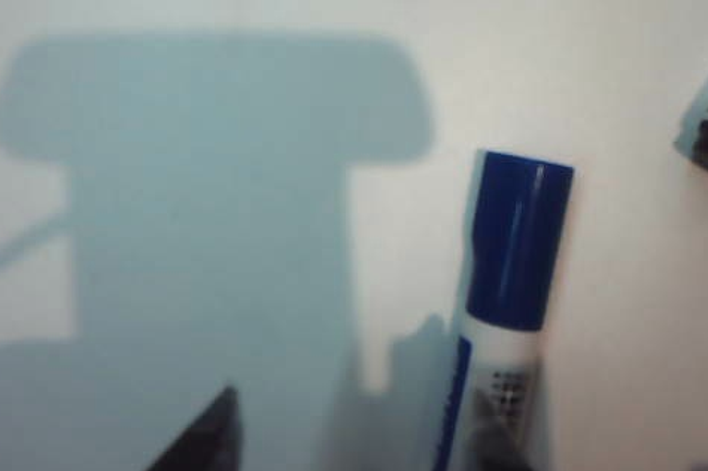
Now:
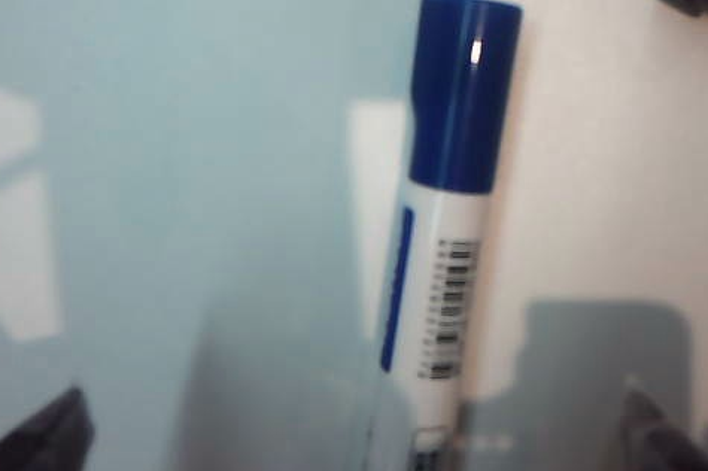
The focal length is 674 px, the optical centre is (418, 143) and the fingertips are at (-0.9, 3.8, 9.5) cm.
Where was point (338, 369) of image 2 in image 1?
out of view
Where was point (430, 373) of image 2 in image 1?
out of view
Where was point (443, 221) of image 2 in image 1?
[498, 354]
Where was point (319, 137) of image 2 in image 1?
[384, 266]
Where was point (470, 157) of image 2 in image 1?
[524, 297]
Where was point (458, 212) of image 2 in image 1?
[511, 347]
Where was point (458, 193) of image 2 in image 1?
[512, 329]
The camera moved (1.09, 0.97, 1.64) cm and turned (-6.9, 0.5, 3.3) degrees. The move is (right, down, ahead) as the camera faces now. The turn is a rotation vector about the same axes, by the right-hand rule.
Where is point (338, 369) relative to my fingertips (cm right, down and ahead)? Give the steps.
Same point in image 1: out of view, so can't triangulate
Depth: about 12.9 cm
Right of the camera = (x - centre x) * depth / focal length = (338 - 418) * 12.9 / 674 = -1.5 cm
Down from the camera = (y - centre y) * depth / focal length = (369 - 143) * 12.9 / 674 = 4.3 cm
Offset = (right, down, depth) - fingertips = (-1.5, 4.3, 12.9) - (-0.9, 3.8, 9.5) = (-0.6, 0.5, 3.4) cm
Between the fingers? no
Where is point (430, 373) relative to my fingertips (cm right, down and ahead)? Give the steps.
Same point in image 1: out of view, so can't triangulate
Depth: about 11.2 cm
Right of the camera = (x - centre x) * depth / focal length = (430 - 418) * 11.2 / 674 = 0.2 cm
Down from the camera = (y - centre y) * depth / focal length = (373 - 143) * 11.2 / 674 = 3.8 cm
Offset = (right, down, depth) - fingertips = (0.2, 3.8, 11.2) - (-0.9, 3.8, 9.5) = (1.1, 0.0, 1.7) cm
Between the fingers? no
